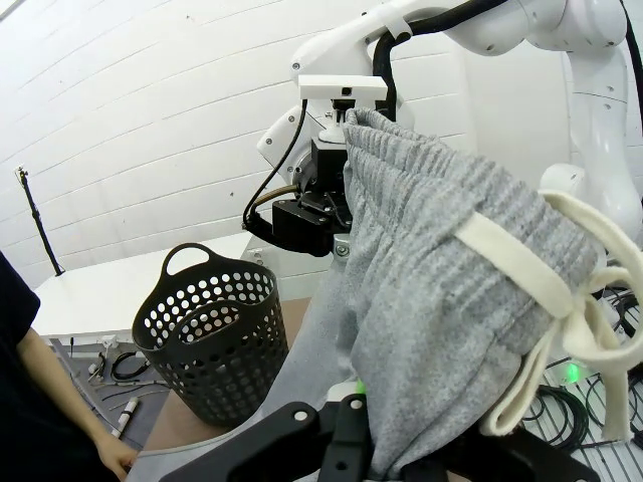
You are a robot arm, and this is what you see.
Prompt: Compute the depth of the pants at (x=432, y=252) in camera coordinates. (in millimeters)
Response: 77 mm

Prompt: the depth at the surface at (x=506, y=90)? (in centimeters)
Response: 140.6 cm

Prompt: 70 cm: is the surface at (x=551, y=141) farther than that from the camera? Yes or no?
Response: Yes

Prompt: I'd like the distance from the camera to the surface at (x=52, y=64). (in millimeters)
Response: 1405 mm

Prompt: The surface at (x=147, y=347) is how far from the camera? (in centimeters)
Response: 48.3 cm

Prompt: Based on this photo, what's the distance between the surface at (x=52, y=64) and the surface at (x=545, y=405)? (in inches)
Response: 95.7 in

